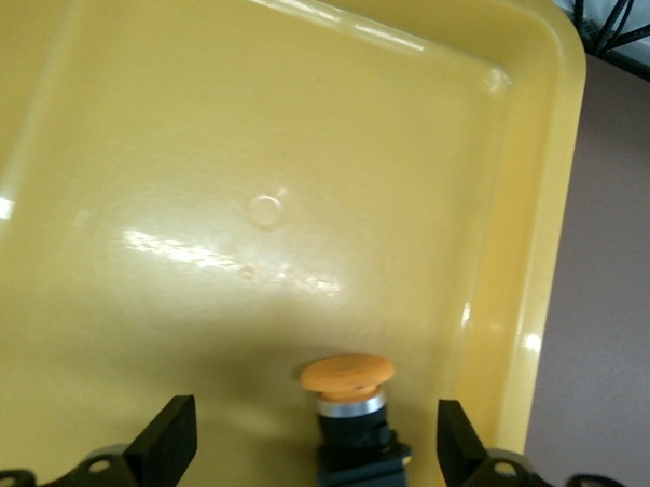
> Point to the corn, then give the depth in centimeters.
Corn not found
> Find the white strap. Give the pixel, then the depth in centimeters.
White strap not visible
> Locate a yellow tray and estimate the distance from the camera (centimeters).
(268, 158), 19.8cm
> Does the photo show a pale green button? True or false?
False
